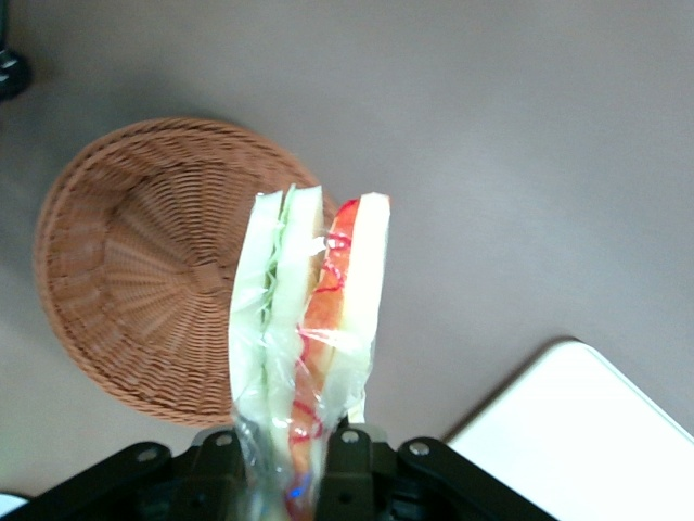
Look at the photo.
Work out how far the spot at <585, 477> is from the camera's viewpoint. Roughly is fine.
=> It's roughly 49 centimetres from the lens.
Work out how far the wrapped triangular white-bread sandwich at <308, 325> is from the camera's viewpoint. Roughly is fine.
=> It's roughly 13 centimetres from the lens.
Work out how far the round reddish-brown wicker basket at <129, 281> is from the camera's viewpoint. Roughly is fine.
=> It's roughly 42 centimetres from the lens.
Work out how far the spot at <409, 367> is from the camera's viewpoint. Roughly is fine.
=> It's roughly 46 centimetres from the lens.
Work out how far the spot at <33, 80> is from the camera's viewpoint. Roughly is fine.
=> It's roughly 39 centimetres from the lens.
